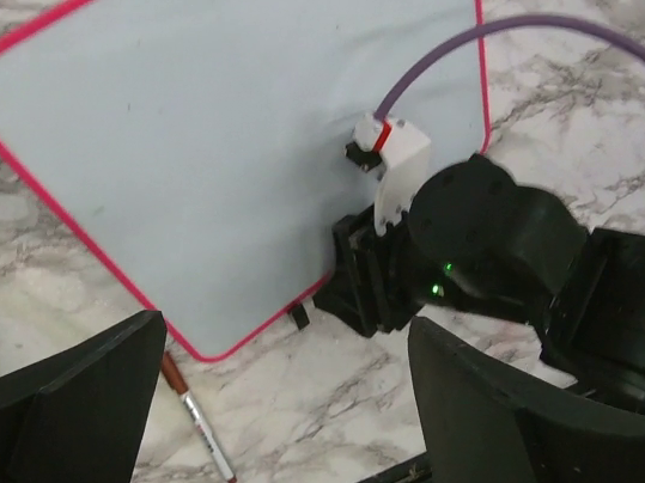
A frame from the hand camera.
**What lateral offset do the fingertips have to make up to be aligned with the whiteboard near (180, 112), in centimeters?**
Close to 7.0 centimeters to the left.

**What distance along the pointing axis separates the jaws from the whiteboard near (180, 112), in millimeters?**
Something like 182 millimeters.

